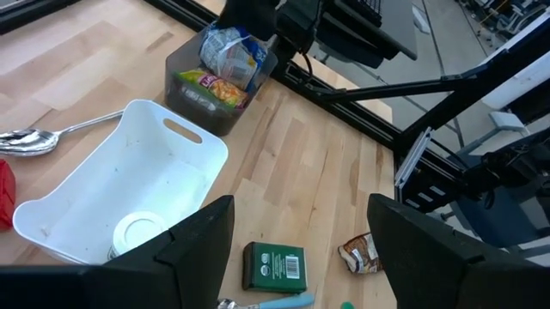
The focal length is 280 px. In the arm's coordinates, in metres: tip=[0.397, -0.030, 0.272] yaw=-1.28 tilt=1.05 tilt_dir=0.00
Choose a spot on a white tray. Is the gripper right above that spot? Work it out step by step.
White tray: at (149, 172)
Going straight down, the gripper lands at: (176, 307)
Offset right in the picture ~ -0.070 m
Offset up in the picture ~ 0.163 m
Picture right, in the arm's axes = (cos(yaw), sin(yaw)) = (cos(-1.28), sin(-1.28)) = (0.287, -0.958)
Picture up, in the arm's axes = (-sin(yaw), cos(yaw)) = (0.958, 0.287)
Move = offset right * picture right + offset up * picture up = -0.070 * (0.287, -0.958) + 0.163 * (0.958, 0.287) = (0.136, 0.114) m
Target = tip + move = (0.397, -0.030) + (0.136, 0.114) = (0.533, 0.084) m
Distance to move = sqrt(0.136**2 + 0.114**2) = 0.177 m
Lined up (within 0.02 m)? 0.177 >= 0.02, so no
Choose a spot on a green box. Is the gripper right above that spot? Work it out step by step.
Green box: at (273, 267)
Going straight down, the gripper lands at: (176, 307)
Offset right in the picture ~ 0.109 m
Offset up in the picture ~ 0.051 m
Picture right, in the arm's axes = (cos(yaw), sin(yaw)) = (cos(-1.28), sin(-1.28)) = (0.287, -0.958)
Picture up, in the arm's axes = (-sin(yaw), cos(yaw)) = (0.958, 0.287)
Move = offset right * picture right + offset up * picture up = 0.109 * (0.287, -0.958) + 0.051 * (0.958, 0.287) = (0.080, -0.090) m
Target = tip + move = (0.397, -0.030) + (0.080, -0.090) = (0.477, -0.120) m
Distance to move = sqrt(0.080**2 + (-0.090)**2) = 0.120 m
Lined up (within 0.02 m)? 0.120 >= 0.02, so no
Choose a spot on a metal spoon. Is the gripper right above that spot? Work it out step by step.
Metal spoon: at (29, 142)
Going straight down, the gripper lands at: (176, 307)
Offset right in the picture ~ -0.205 m
Offset up in the picture ~ 0.158 m
Picture right, in the arm's axes = (cos(yaw), sin(yaw)) = (cos(-1.28), sin(-1.28)) = (0.287, -0.958)
Picture up, in the arm's axes = (-sin(yaw), cos(yaw)) = (0.958, 0.287)
Move = offset right * picture right + offset up * picture up = -0.205 * (0.287, -0.958) + 0.158 * (0.958, 0.287) = (0.093, 0.242) m
Target = tip + move = (0.397, -0.030) + (0.093, 0.242) = (0.490, 0.212) m
Distance to move = sqrt(0.093**2 + 0.242**2) = 0.259 m
Lined up (within 0.02 m)? 0.259 >= 0.02, so no
